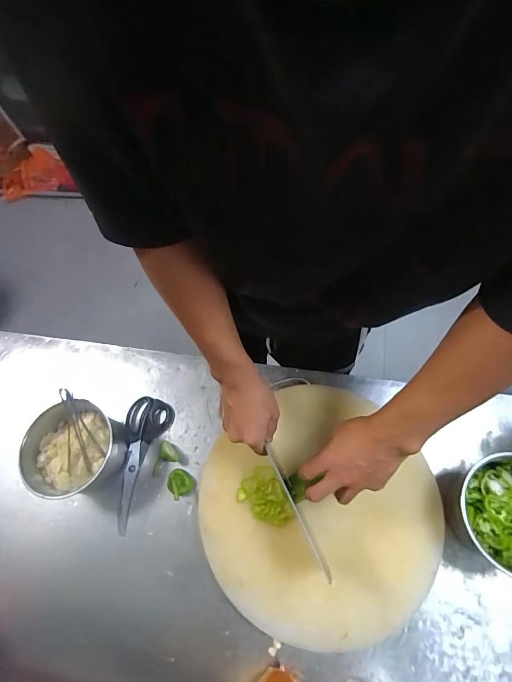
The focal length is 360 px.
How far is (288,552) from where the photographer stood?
0.537 m

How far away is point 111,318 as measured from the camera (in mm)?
2234

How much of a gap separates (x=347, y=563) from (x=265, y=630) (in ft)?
0.485

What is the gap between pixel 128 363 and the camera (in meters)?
0.725

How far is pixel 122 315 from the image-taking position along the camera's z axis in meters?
2.286

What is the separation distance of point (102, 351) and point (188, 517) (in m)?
0.372

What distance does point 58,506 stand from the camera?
23.95 inches

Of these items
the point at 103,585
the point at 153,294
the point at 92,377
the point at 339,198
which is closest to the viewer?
the point at 339,198

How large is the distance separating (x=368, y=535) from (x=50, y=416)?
556 mm

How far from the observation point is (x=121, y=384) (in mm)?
707

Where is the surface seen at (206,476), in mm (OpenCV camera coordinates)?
(-83, 226, 594)

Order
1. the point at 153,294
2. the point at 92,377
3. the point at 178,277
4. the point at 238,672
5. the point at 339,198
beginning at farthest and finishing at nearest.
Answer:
the point at 153,294 > the point at 92,377 > the point at 238,672 > the point at 178,277 > the point at 339,198

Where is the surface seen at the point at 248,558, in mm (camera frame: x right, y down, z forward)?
(-11, 326, 538)

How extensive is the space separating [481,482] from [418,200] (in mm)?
465

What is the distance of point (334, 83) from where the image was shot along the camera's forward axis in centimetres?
20.8

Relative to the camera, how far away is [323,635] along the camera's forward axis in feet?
1.640

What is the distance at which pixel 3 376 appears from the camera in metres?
0.724

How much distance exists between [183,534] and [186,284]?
1.401ft

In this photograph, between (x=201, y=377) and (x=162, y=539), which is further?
(x=201, y=377)

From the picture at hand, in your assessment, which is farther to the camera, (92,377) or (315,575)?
(92,377)

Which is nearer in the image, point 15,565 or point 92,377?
point 15,565

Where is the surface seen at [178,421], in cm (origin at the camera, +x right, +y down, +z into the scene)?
(-14.4, 14.9, 66.3)

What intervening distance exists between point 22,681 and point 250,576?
0.340 metres
